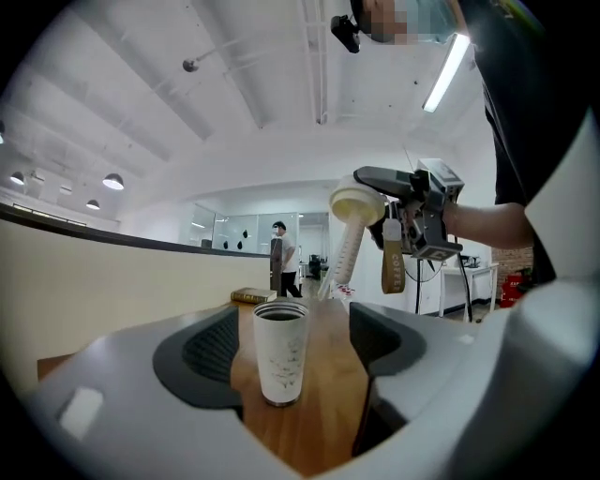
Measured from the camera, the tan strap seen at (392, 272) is 13.7 centimeters away.
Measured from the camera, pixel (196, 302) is 48.3 centimeters away.
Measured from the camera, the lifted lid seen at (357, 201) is 17.4 centimeters away.
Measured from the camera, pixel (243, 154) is 240.6 centimeters away.
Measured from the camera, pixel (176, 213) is 266.0 centimeters away.
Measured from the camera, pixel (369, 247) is 188.7 centimeters away.
